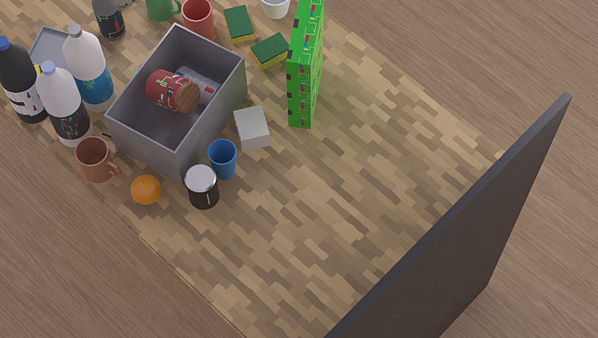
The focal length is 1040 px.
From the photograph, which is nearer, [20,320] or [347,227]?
[347,227]

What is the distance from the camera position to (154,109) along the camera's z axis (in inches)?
103.40

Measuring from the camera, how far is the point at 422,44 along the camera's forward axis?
368.1 centimetres

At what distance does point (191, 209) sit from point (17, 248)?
1.078 metres

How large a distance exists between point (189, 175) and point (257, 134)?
211 millimetres

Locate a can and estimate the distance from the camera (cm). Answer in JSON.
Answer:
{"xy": [202, 186], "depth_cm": 241.2}

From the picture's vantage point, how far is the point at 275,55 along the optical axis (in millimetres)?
2651

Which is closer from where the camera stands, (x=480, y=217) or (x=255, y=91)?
(x=480, y=217)

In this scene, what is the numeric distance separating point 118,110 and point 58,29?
0.382m

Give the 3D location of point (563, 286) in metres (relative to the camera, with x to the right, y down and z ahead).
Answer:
(0.832, 0.372, 3.280)

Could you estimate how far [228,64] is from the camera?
2561 millimetres

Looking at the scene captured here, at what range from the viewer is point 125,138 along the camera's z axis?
2.479m

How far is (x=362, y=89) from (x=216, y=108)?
0.399 m

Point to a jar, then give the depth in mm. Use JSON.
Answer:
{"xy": [172, 91], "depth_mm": 2431}

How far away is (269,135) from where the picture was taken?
8.306ft

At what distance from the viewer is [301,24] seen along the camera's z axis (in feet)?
7.782

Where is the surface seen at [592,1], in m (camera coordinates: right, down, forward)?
(1.057, -0.607, 3.755)

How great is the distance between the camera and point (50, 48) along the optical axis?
2709mm

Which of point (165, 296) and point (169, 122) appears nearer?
point (169, 122)
